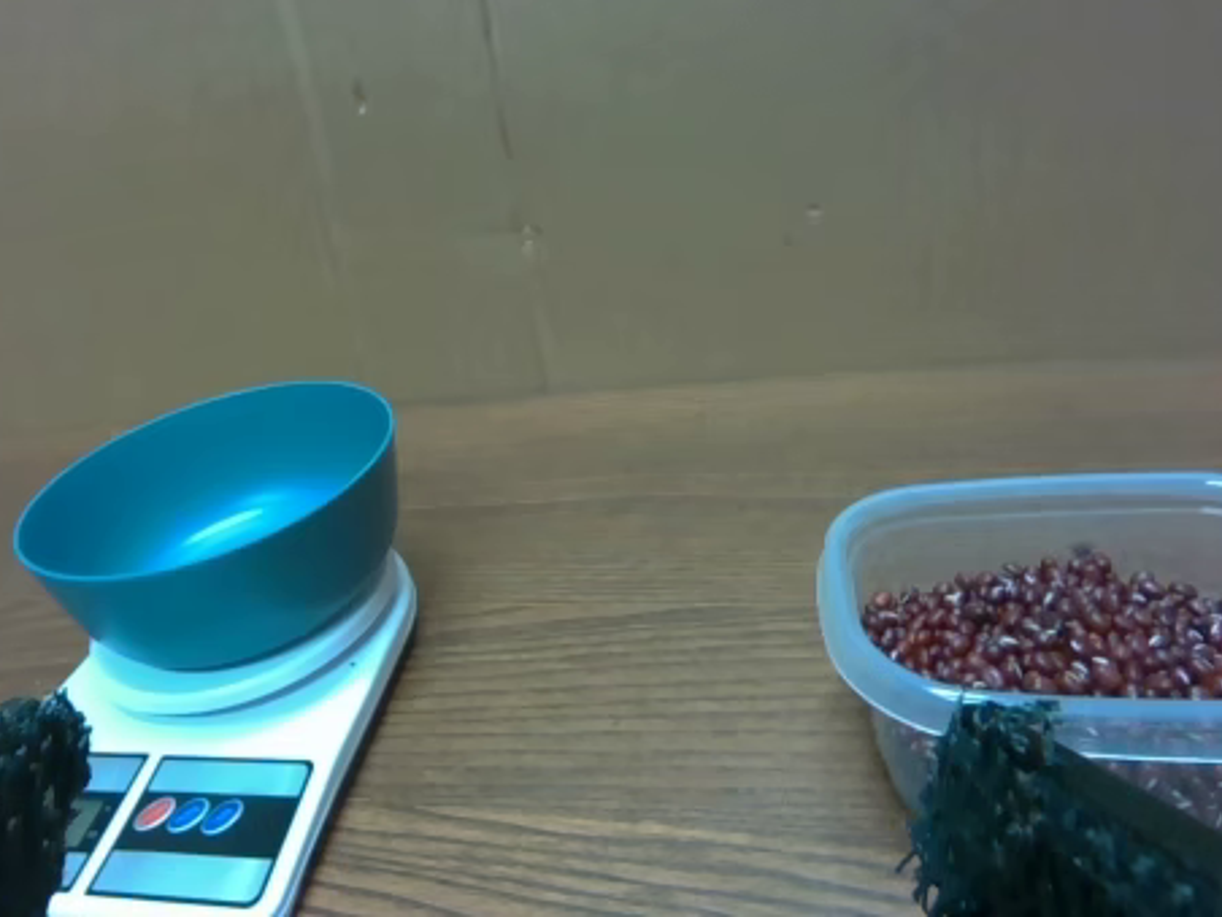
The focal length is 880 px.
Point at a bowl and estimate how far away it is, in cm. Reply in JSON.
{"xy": [217, 566], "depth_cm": 32.0}
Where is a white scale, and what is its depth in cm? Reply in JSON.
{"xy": [225, 745], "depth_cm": 34.7}
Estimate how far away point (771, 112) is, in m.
0.544
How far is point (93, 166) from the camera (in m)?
0.674
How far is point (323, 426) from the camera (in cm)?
45.5
